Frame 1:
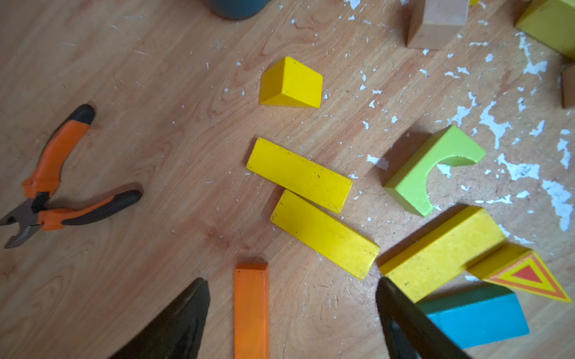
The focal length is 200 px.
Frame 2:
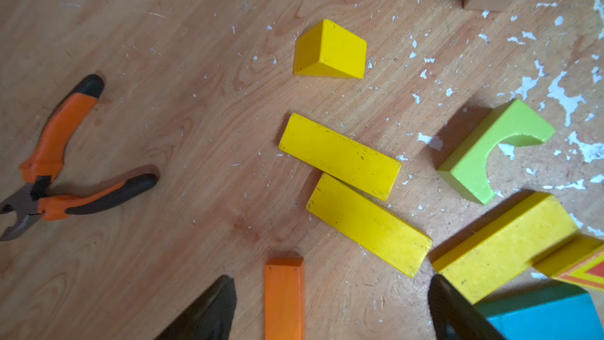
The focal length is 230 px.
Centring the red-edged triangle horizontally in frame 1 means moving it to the left.
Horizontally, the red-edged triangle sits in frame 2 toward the right.
